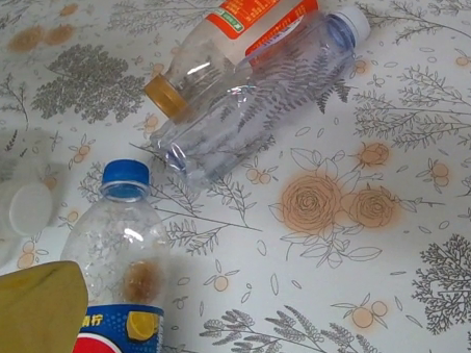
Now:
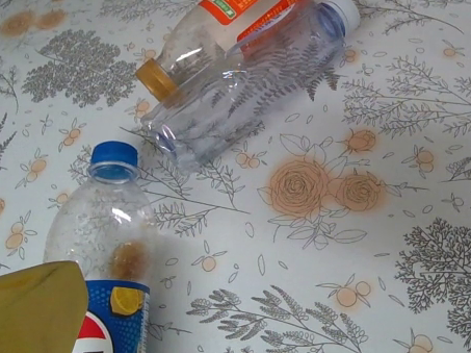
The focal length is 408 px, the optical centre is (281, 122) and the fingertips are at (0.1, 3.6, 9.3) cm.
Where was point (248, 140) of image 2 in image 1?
[258, 155]
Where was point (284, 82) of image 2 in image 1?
[294, 95]
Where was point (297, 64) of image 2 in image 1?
[307, 76]
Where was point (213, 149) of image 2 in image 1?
[224, 165]
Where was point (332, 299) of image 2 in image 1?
[347, 319]
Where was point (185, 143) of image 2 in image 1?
[195, 158]
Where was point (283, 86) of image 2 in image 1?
[293, 100]
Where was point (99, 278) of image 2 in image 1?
[113, 302]
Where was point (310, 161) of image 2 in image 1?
[322, 176]
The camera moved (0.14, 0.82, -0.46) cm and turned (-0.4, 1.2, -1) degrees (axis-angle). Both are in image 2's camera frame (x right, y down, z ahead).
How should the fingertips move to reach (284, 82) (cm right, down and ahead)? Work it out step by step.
In image 1: (294, 95)
Lens distortion: small
Corrected for the turn = (294, 95) rotated by (0.4, -1.2, 1) degrees = (286, 92)
Parallax in y = 92 - 82 = 10 px
Pixels from centre = 92 - 122 = -30 px
Depth = (focal length · move down - pixels from centre · move ahead) / parallax = (408 · 0.82 - (-30) · (-0.46)) / 10 = (334.56 - 13.8) / 10 = 320.76 / 10 = 32.1 cm
Right of the camera = (x - centre x) · depth / focal length = (284 - 281) · 32.1 / 408 = 0.2 cm
Down from the camera = (y - centre y) · depth / focal length = (82 - 122) · 32.1 / 408 = -3.1 cm
From the fingertips = (right, down, depth) - fingertips = (0.2, -3.1, 32.1) - (0.1, 3.6, 9.3) = (0.1, -6.7, 22.8) cm
Would the fingertips close on that exact spot? no
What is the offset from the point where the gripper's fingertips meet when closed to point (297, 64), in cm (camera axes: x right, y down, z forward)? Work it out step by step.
In image 1: (307, 76)
Lens distortion: small
Corrected for the turn = (307, 76) rotated by (0.4, -1.2, 1) degrees = (299, 74)
Parallax in y = 74 - 64 = 10 px
Pixels from centre = 74 - 122 = -48 px
Depth = (focal length · move down - pixels from centre · move ahead) / parallax = (408 · 0.82 - (-48) · (-0.46)) / 10 = (334.56 - 22.08) / 10 = 312.48 / 10 = 31.2 cm
Right of the camera = (x - centre x) · depth / focal length = (297 - 281) · 31.2 / 408 = 1.2 cm
Down from the camera = (y - centre y) · depth / focal length = (64 - 122) · 31.2 / 408 = -4.4 cm
From the fingertips = (right, down, depth) - fingertips = (1.2, -4.4, 31.2) - (0.1, 3.6, 9.3) = (1.1, -8.0, 21.9) cm
Would the fingertips close on that exact spot? no
